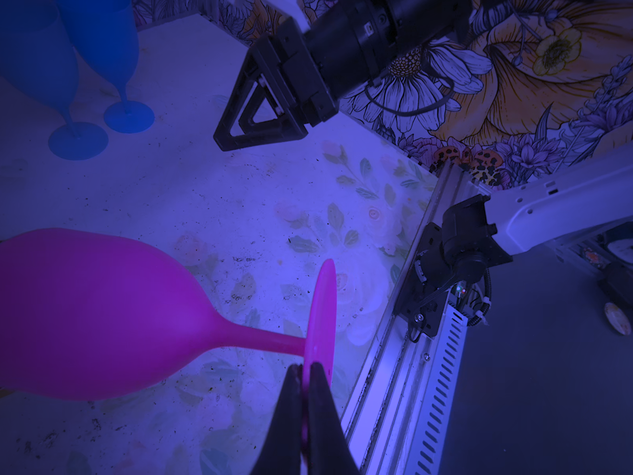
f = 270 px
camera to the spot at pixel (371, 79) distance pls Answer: Maybe 20.9 cm.
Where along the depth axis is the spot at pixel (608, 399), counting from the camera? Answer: The camera is 46.5 cm from the spot at pixel (608, 399).
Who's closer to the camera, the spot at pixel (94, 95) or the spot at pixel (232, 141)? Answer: The spot at pixel (232, 141) is closest.
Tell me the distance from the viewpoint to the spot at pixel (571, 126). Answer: About 50.5 cm from the camera.
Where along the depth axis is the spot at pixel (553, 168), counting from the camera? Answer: The depth is 56.0 cm.
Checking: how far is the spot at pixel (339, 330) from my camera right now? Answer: It's roughly 38.1 cm from the lens.
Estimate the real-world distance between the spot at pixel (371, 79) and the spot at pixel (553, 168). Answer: Best guess: 56.2 cm.
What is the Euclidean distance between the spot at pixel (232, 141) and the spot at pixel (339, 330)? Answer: Close to 27.4 cm.
